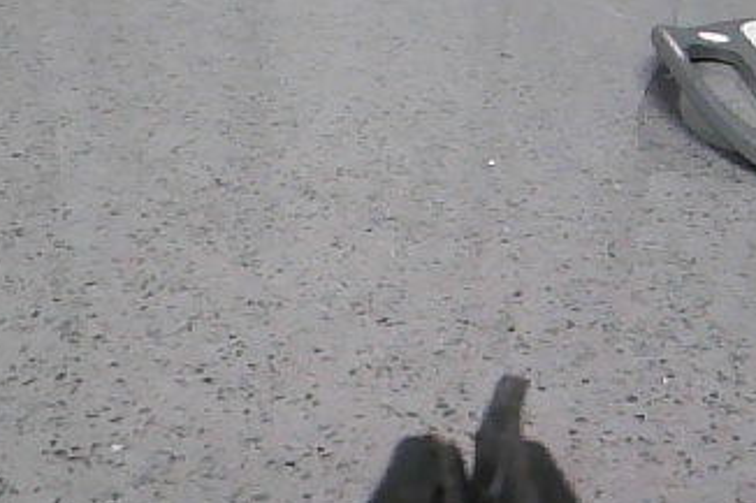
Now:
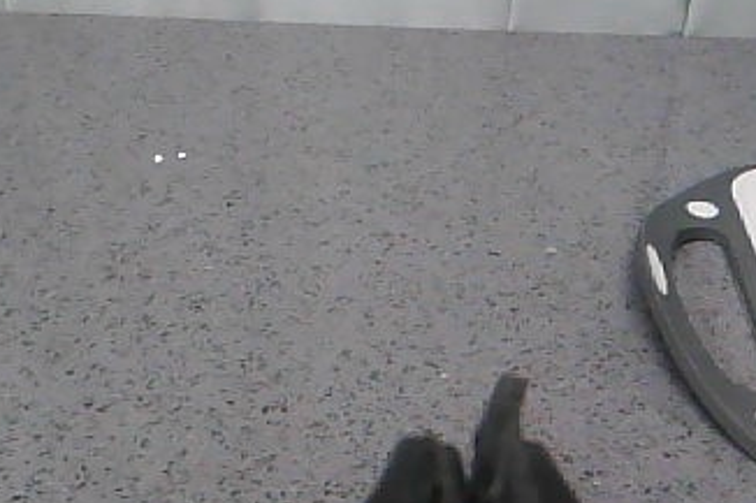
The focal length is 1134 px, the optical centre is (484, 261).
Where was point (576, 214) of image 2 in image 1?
[587, 40]
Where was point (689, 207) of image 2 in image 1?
[701, 34]
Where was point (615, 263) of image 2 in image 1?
[628, 68]
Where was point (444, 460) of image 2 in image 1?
on the gripper
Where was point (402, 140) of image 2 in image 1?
out of view
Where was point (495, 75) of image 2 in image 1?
out of view
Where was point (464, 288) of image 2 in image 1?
[477, 71]
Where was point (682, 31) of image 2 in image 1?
out of view
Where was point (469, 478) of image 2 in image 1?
on the gripper
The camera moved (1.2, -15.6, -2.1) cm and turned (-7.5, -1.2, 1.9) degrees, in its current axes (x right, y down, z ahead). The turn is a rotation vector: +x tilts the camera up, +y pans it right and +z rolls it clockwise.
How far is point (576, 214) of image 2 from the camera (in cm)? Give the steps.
In image 1: (587, 40)
Lens distortion: small
Without the rotation = (587, 40) rotated by (7.5, 1.2, -1.9) degrees = (605, -124)
Parallax in y = -124 − 214 = -338 px
Pixels from centre = -124 − 261 = -385 px
Depth = (focal length × move down − pixels from centre × move ahead) / parallax = (1134 × (-15.6) − (-385) × (-2.1)) / (-338) = (-17690.4 − 808.5) / (-338) = -18498.9 / (-338) = 54.7 cm
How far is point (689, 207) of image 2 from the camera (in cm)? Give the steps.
In image 1: (701, 34)
Lens distortion: small
Without the rotation = (701, 34) rotated by (7.5, 1.2, -1.9) degrees = (724, -135)
Parallax in y = -135 − 207 = -342 px
Pixels from centre = -135 − 261 = -396 px
Depth = (focal length × move down − pixels from centre × move ahead) / parallax = (1134 × (-15.6) − (-396) × (-2.1)) / (-342) = (-17690.4 − 831.6) / (-342) = -18522 / (-342) = 54.2 cm
